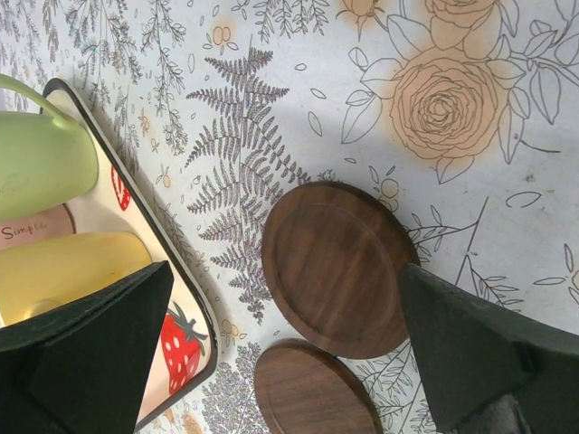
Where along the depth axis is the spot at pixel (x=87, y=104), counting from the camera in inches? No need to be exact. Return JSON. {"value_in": 12}
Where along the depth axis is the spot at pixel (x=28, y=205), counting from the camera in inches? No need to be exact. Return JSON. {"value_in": 11}
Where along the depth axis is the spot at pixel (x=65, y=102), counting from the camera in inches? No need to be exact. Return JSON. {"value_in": 12}
